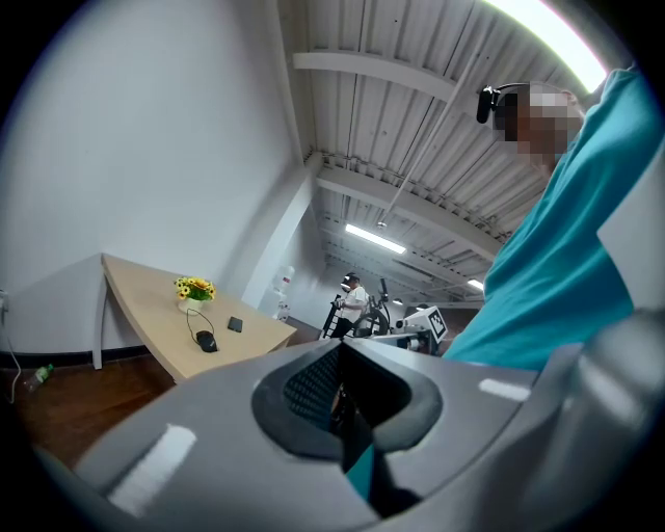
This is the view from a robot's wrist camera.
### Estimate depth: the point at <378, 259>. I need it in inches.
about 187.7 in

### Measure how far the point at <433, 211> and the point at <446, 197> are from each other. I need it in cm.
about 27.4 cm

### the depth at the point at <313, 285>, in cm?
about 492.0 cm

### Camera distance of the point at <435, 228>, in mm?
about 2078 mm

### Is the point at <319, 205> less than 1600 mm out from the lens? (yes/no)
no

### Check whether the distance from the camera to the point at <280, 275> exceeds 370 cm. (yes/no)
no

